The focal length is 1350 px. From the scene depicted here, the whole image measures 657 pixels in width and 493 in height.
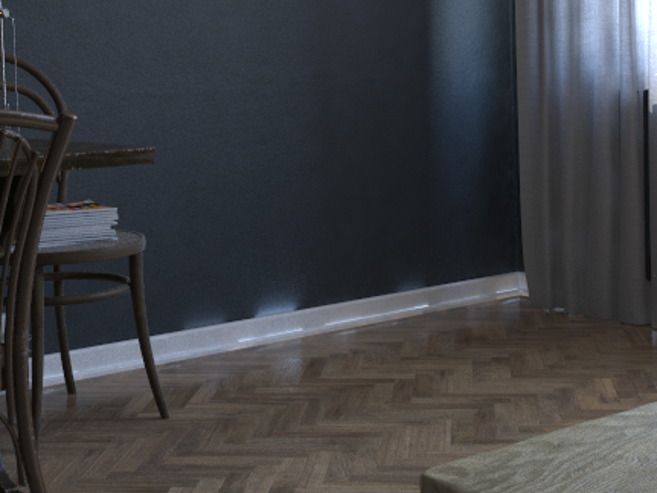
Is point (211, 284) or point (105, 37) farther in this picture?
point (211, 284)

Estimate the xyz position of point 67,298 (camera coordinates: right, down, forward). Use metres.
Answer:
(-0.61, 0.12, 3.14)

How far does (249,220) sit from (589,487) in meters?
3.14

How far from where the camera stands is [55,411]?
3455 millimetres

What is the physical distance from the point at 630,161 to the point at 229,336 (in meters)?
1.36

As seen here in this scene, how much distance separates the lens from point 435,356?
13.0 ft

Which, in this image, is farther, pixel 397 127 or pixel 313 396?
pixel 397 127

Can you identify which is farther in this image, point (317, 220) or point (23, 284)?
point (317, 220)

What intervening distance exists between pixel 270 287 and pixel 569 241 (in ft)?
3.33

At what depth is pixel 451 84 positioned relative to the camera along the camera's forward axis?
4642 mm

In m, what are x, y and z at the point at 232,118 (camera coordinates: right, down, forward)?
(-0.29, -0.39, 4.08)

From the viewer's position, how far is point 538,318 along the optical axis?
447cm

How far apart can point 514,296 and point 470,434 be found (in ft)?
5.74

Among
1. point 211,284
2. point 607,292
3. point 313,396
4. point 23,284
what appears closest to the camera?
point 23,284

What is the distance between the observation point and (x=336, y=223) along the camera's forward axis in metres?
4.37

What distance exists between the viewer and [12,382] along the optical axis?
2.17 metres

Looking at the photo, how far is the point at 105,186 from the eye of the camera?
382 cm

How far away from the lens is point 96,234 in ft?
10.6

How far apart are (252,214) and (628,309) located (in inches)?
48.4

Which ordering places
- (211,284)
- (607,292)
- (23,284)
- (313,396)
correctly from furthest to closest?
(607,292) → (211,284) → (313,396) → (23,284)

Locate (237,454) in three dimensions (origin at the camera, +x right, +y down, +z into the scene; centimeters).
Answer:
(-20, 46, 305)

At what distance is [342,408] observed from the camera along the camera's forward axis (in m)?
3.42

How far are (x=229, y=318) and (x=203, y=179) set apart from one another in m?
0.44
